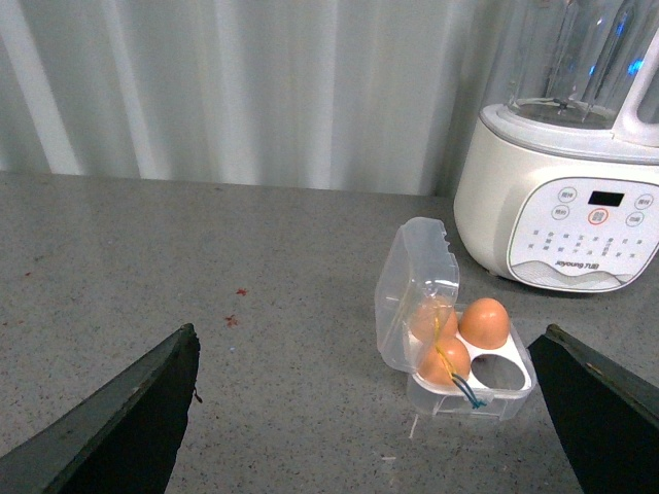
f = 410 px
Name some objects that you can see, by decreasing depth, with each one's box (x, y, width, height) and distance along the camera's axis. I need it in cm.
1. white curtain: [0, 0, 509, 196]; 62.5 cm
2. white blender: [454, 0, 205, 292]; 39.7 cm
3. brown egg: [459, 298, 51, 52]; 35.1 cm
4. brown egg: [418, 337, 53, 49]; 31.1 cm
5. brown egg: [409, 297, 49, 45]; 28.5 cm
6. clear plastic egg carton: [375, 218, 161, 202]; 27.4 cm

